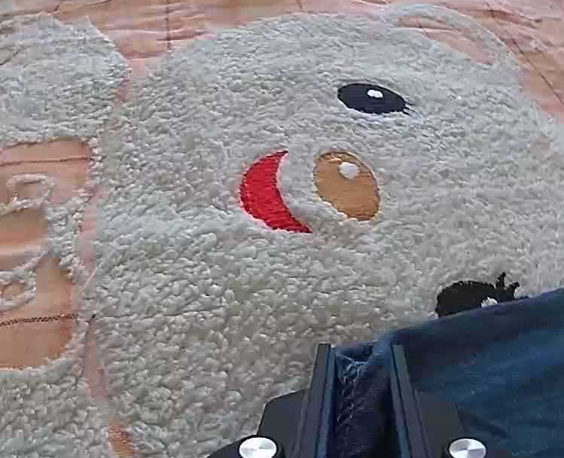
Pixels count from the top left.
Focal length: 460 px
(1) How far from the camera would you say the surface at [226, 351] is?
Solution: Somewhere near 12.4 centimeters.
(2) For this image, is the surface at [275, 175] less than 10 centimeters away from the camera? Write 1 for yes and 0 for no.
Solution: 0
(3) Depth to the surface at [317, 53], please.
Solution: 23.1 centimeters from the camera.
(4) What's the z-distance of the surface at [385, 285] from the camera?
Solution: Roughly 14.1 centimeters from the viewpoint.
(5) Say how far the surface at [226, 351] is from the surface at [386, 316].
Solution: Roughly 4.8 centimeters.
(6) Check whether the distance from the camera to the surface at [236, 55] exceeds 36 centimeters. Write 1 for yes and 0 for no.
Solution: 0
